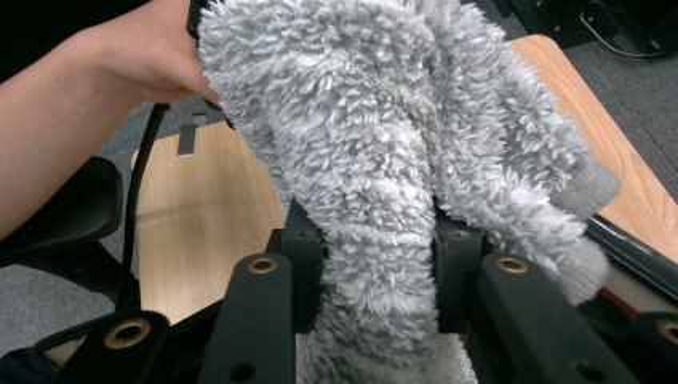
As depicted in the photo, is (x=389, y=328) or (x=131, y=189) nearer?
(x=389, y=328)

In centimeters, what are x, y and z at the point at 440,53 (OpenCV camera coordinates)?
(2.4, -3.2, 8.0)

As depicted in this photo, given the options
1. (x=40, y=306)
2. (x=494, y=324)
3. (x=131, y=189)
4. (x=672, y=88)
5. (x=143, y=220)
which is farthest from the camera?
(x=672, y=88)

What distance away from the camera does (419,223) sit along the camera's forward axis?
0.080 metres

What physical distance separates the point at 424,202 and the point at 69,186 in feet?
1.184

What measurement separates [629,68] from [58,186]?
165.6cm

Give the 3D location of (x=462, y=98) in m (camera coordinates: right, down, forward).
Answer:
(0.029, -0.022, 0.080)

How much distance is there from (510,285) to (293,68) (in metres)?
0.063

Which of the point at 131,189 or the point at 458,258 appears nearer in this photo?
the point at 458,258

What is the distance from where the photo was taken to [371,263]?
79 millimetres

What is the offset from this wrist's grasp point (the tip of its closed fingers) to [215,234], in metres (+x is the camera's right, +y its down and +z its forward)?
(-0.151, 0.043, 0.290)

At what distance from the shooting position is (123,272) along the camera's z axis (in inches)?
17.92

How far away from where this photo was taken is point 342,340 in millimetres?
82

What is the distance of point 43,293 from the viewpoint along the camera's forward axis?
1048 mm

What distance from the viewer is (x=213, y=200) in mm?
419

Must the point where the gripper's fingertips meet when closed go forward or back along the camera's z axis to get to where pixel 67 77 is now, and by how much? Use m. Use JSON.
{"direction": "forward", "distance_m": 0.115}

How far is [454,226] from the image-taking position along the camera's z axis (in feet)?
0.267

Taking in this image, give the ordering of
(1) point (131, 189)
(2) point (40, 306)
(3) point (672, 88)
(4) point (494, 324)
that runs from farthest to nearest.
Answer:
(3) point (672, 88) > (2) point (40, 306) > (1) point (131, 189) > (4) point (494, 324)

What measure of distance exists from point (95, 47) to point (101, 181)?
0.155 metres

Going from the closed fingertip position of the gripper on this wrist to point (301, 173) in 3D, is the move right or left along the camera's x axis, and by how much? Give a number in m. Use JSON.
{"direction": "left", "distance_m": 0.017}

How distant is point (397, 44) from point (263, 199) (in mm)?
358

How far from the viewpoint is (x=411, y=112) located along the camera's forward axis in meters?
0.080

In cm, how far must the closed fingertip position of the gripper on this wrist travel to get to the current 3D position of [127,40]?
18.2

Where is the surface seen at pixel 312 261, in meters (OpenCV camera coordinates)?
(-0.006, 0.016, 0.079)

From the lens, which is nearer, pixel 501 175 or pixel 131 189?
pixel 501 175

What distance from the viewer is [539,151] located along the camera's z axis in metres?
0.081

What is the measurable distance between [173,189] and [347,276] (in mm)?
405
